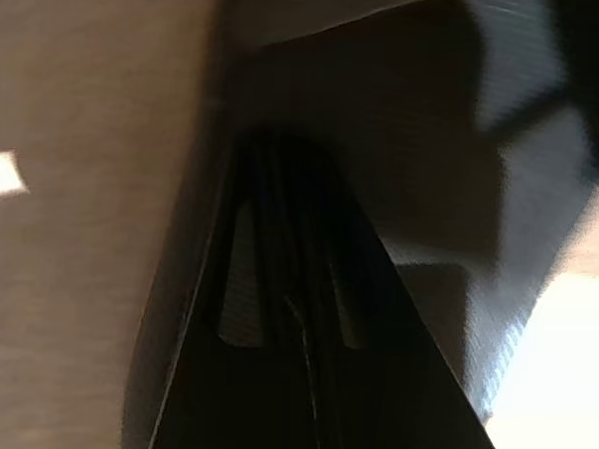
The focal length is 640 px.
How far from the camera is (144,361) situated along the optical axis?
0.427 feet

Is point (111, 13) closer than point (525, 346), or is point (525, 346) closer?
point (111, 13)

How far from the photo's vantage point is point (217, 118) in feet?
0.371

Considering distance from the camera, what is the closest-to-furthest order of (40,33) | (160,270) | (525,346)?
(40,33), (160,270), (525,346)

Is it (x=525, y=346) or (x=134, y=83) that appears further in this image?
(x=525, y=346)

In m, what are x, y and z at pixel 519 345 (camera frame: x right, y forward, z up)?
(0.048, 0.150, -0.026)

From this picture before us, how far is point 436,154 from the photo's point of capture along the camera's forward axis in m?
0.125

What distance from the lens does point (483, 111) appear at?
0.403 feet

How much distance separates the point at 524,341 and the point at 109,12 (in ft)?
0.366

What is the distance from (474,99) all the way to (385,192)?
0.077 ft

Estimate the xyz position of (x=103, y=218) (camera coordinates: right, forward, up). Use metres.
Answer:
(-0.036, 0.116, 0.001)

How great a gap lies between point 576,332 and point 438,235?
4.4 cm

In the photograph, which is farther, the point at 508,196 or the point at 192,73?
the point at 508,196

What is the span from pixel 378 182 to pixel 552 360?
0.211 ft

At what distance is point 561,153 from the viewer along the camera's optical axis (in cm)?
13.0

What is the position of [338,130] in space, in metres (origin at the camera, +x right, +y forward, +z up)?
(0.007, 0.118, 0.017)

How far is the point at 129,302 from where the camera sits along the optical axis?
124mm

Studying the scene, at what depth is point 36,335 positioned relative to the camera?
0.399 feet

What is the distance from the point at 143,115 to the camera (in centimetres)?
11.0

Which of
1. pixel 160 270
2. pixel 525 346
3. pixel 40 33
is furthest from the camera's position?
pixel 525 346

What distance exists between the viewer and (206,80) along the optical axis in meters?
0.110

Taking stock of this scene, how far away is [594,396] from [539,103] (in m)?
0.080

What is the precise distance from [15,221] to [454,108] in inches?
3.28
